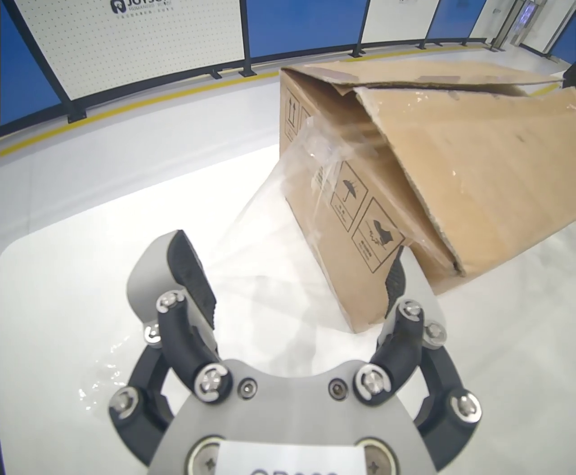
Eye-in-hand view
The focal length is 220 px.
Estimate the camera's range to the surface at (456, 28). Give it in centimetres.
=> 307.4
How far off is the surface at (96, 305) from the surface at (88, 260), in centimetres?
=> 6.4
Which is at less depth: the surface at (104, 400) or the surface at (88, 260)?
=> surface at (104, 400)
Which object has the greater depth, the surface at (76, 24) or the surface at (320, 321)?
=> surface at (76, 24)
Compute the depth of the surface at (511, 347) in camera coordinates. Give it in centimetres.
=> 22.9
